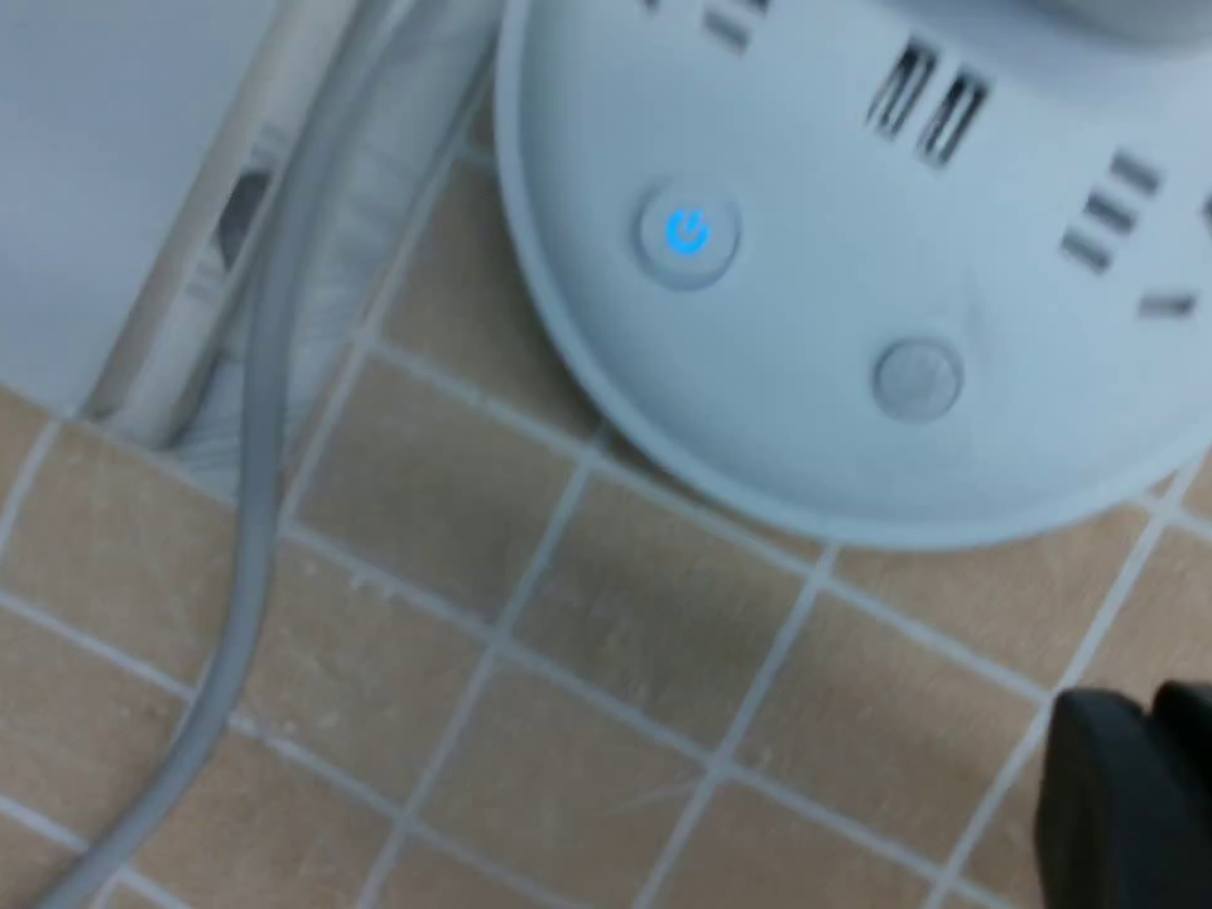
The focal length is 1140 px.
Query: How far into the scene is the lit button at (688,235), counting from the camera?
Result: Roughly 17.5 centimeters.
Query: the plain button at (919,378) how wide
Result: Roughly 1.3 centimeters.
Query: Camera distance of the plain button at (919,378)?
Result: Roughly 17.6 centimeters.
